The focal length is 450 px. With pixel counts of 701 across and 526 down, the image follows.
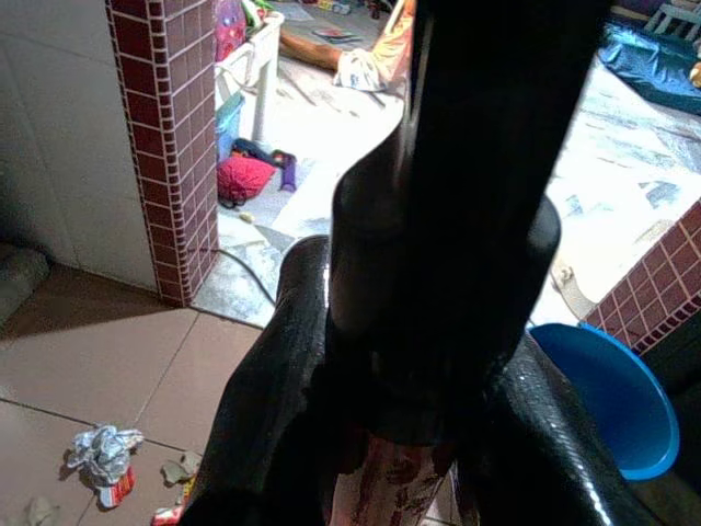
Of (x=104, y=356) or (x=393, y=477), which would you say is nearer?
(x=393, y=477)

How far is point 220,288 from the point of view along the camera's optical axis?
1.00 meters

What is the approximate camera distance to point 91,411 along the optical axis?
76.7 cm

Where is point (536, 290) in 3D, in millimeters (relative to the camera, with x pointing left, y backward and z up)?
(-26, -63, -4)

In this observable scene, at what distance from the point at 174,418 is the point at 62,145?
50.1cm

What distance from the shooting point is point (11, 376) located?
78.1 cm

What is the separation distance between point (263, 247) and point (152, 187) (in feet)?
1.32

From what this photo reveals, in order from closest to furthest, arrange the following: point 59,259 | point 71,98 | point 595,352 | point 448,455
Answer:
point 448,455 → point 71,98 → point 595,352 → point 59,259

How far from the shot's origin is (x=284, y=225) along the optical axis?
1.19 meters

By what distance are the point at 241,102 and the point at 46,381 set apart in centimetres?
83.9

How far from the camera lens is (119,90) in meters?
0.63

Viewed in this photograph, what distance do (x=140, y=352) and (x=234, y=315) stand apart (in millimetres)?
196

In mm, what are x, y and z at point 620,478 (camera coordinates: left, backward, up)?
(-33, -55, -27)

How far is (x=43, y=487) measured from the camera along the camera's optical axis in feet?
2.22

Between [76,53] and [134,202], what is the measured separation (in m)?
0.25

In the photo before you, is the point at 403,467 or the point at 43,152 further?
the point at 43,152

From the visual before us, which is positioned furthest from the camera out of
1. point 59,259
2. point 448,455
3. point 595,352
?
point 59,259

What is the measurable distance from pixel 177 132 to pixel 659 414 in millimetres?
892

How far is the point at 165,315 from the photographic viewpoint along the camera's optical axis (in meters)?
0.93

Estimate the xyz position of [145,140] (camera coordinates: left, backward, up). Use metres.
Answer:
(0.317, -0.673, 0.184)

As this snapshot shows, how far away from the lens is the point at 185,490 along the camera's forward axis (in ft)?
2.32

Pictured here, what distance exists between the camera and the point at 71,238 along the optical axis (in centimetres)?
89.4
